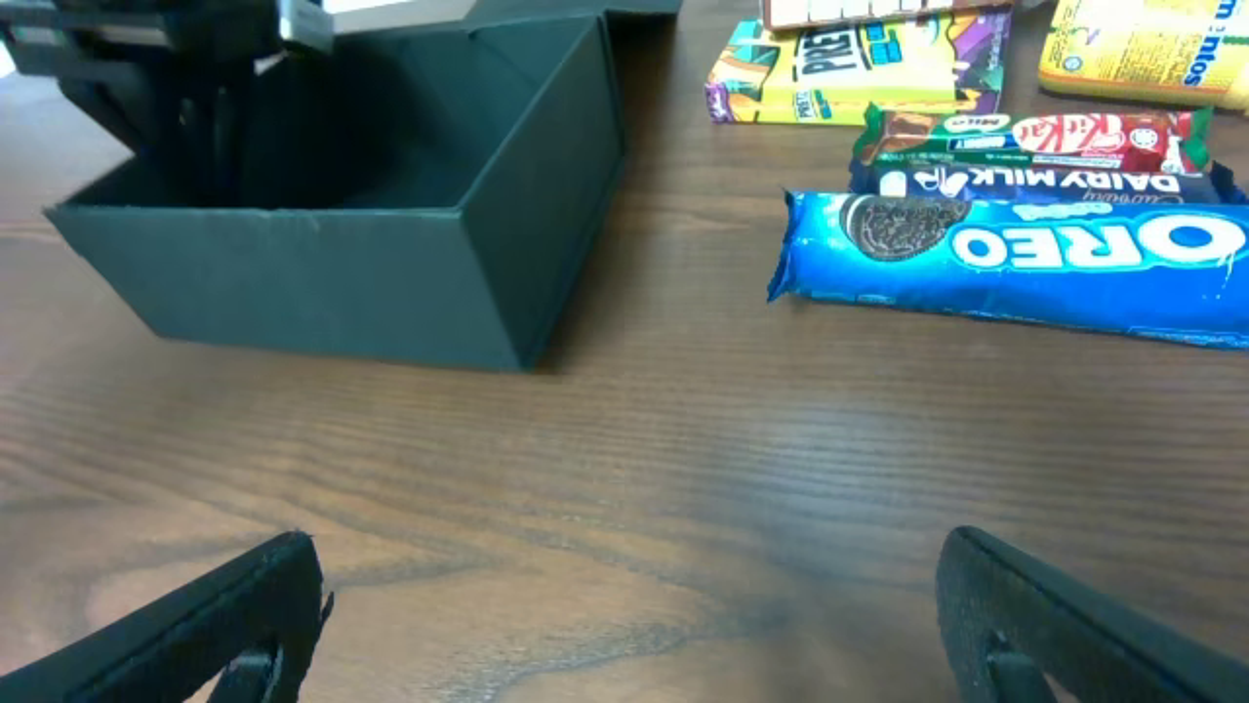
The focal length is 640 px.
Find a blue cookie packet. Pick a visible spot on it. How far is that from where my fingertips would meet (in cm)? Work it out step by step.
Where the fingertips would meet: at (617, 581), depth ≈ 9.5 cm
Blue cookie packet: at (1128, 270), depth ≈ 21.2 cm
Forward = object depth − fingertip depth = 21.2 − 9.5 = 11.7 cm
Right of the fingertips ≈ 17.2 cm
Down from the fingertips ≈ -6.1 cm
Total distance = √(forward² + right² + down²) = √(11.7² + 17.2² + (-6.1)²) = 21.7 cm
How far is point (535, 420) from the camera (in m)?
0.27
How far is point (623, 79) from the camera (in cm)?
43.1
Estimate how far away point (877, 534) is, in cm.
20.7
